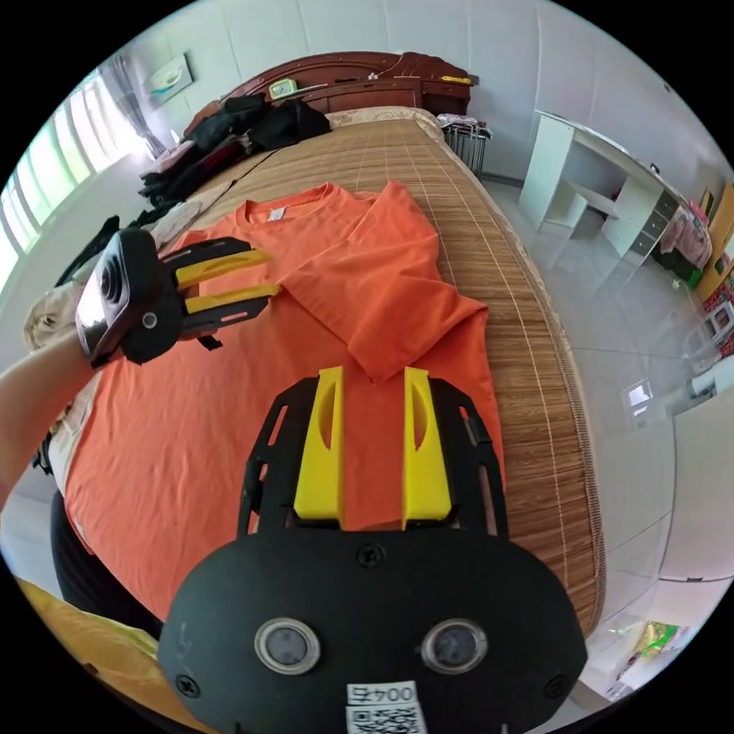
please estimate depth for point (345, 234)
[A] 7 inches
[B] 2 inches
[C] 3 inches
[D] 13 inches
D
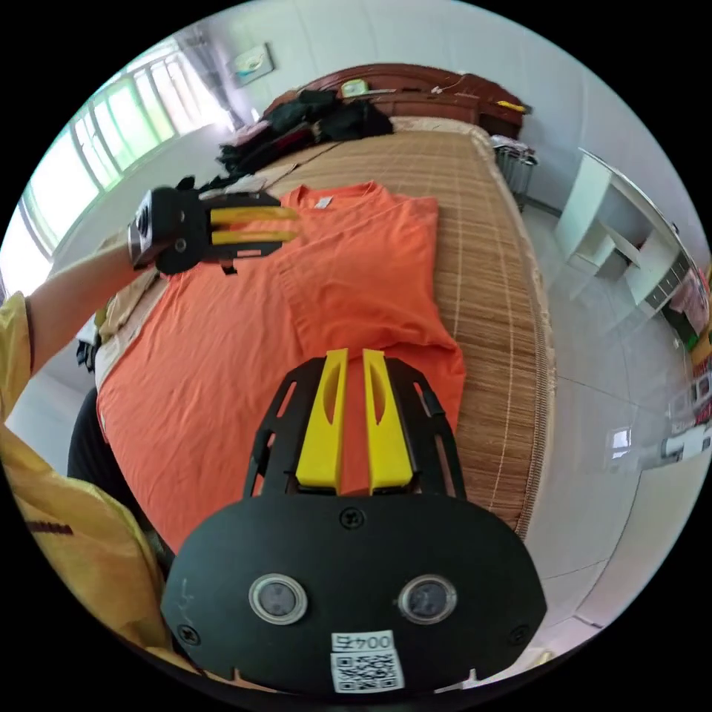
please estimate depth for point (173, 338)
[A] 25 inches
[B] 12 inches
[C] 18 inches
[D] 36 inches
B
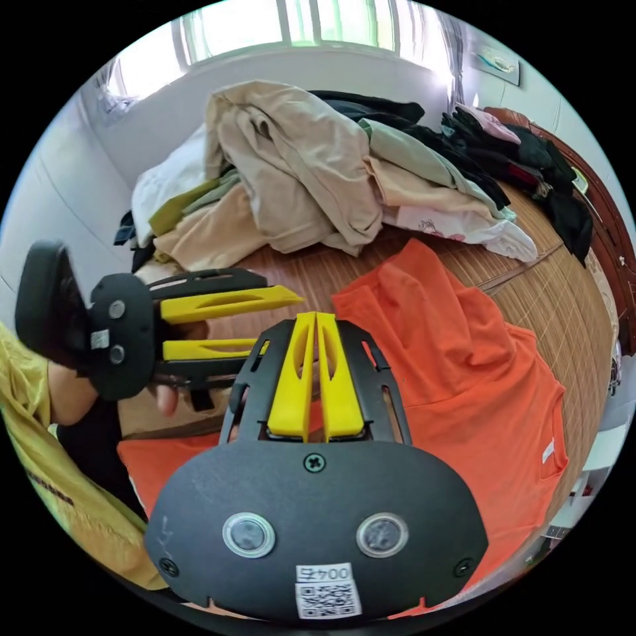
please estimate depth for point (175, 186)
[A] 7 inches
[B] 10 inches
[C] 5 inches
B
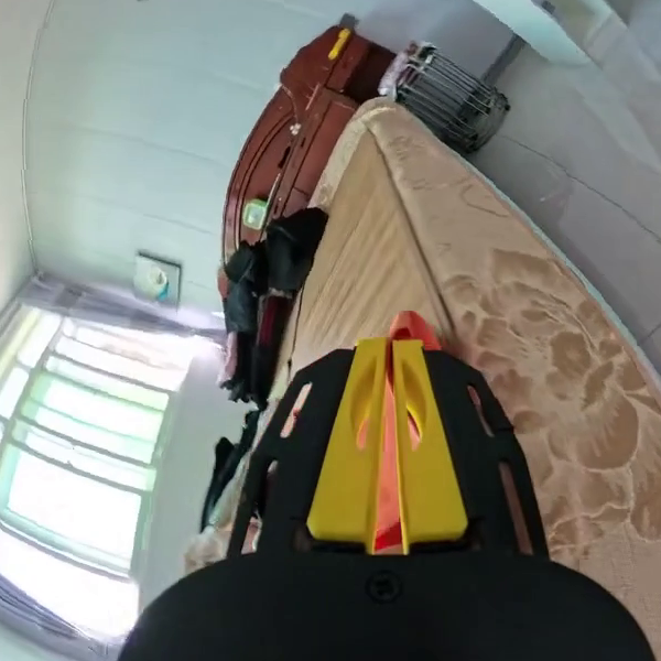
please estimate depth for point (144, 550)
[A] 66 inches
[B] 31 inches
A
